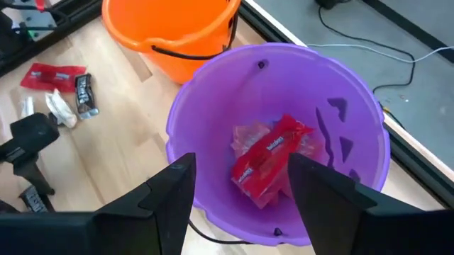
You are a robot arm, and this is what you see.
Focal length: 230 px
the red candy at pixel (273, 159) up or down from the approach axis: down
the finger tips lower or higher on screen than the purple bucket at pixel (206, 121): lower
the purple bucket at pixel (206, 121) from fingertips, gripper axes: 3.3 centimeters to the left; 3.2 centimeters down; 15.2 centimeters forward
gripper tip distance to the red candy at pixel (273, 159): 18.7 centimeters
